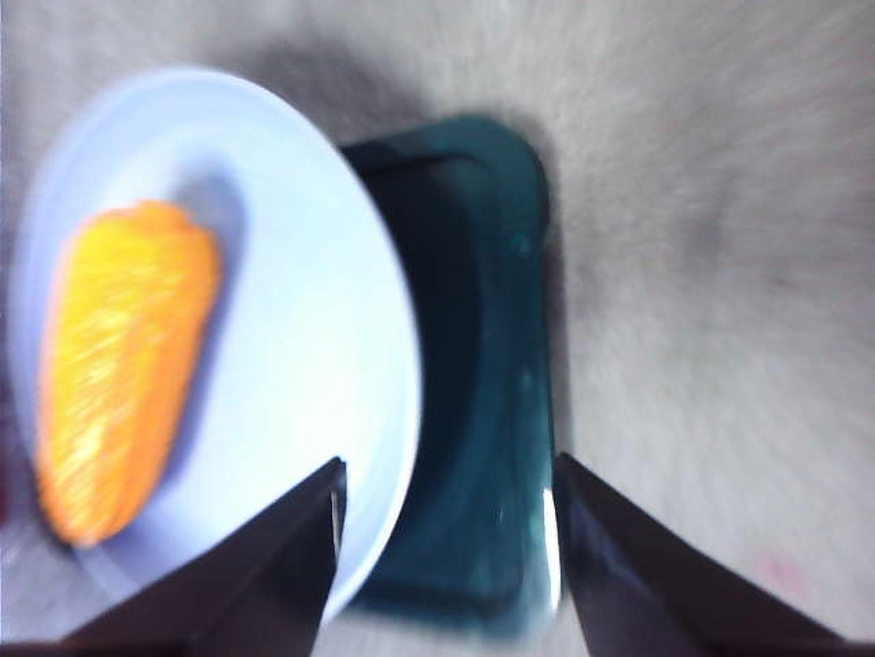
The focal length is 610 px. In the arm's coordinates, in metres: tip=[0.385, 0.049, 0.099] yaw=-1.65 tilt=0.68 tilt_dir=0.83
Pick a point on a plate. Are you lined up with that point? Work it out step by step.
Plate: pixel (308, 377)
Where the gripper would land if lowered straight down: (579, 432)
Gap right in the image ≈ -0.097 m
Gap up in the image ≈ 0.013 m
Image right, in the arm's axes = (cos(yaw), sin(yaw)) = (cos(-1.65), sin(-1.65)) = (-0.079, -0.997)
Image up, in the arm's axes = (-sin(yaw), cos(yaw)) = (0.997, -0.079)
Move = gap right × image right + gap up × image up = -0.097 × (-0.079, -0.997) + 0.013 × (0.997, -0.079) = (0.021, 0.096) m
New position = tip + move = (0.385, 0.049) + (0.021, 0.096) = (0.406, 0.145) m
Length of the move = √(0.021² + 0.096²) = 0.098 m
Lined up (within 0.02 m)? 0.098 ≥ 0.02, so no
